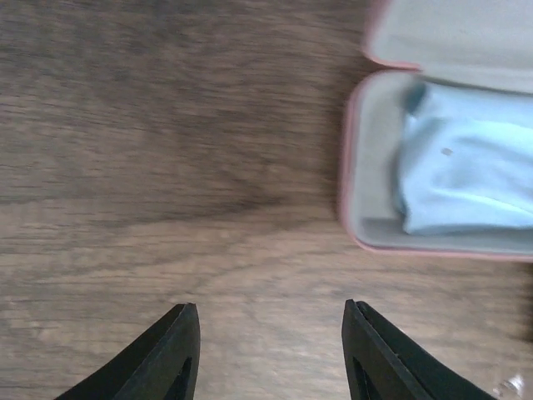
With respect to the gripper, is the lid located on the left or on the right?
right

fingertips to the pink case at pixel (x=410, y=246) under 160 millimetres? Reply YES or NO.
YES

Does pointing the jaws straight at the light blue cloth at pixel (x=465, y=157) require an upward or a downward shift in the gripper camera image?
Nudge it up.

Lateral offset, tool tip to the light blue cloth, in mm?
It comes to 78 millimetres to the right.

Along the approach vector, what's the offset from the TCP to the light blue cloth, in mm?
54 millimetres from the fingertips.

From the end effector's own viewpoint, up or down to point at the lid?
Head up to aim at the lid.

